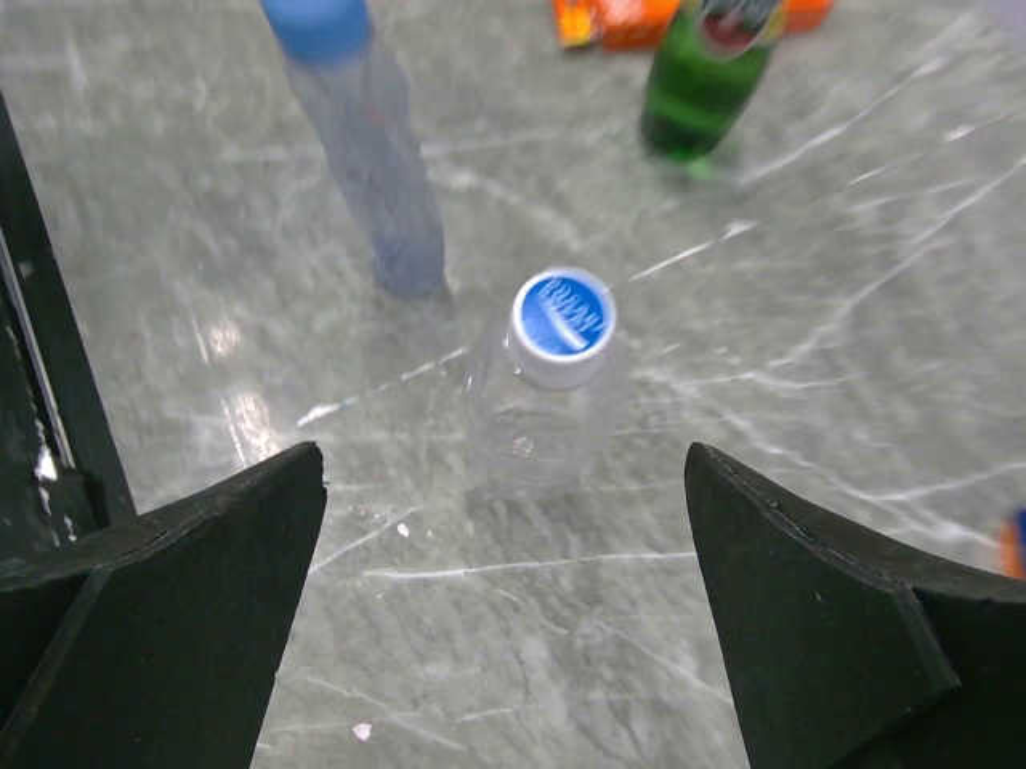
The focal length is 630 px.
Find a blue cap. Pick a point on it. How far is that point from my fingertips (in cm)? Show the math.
Where the fingertips would meet: at (502, 459), depth ≈ 14.9 cm
Blue cap: at (315, 31), depth ≈ 19.9 cm
Ahead = object depth - fingertip depth = 19.9 - 14.9 = 5.0 cm
Right of the fingertips ≈ -6.2 cm
Down from the fingertips ≈ -13.0 cm
Straight-line distance = √(ahead² + right² + down²) = √(5.0² + (-6.2)² + (-13.0)²) = 15.2 cm
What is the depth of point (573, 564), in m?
0.364
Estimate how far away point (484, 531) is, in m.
0.367
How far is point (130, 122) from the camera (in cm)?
43.0
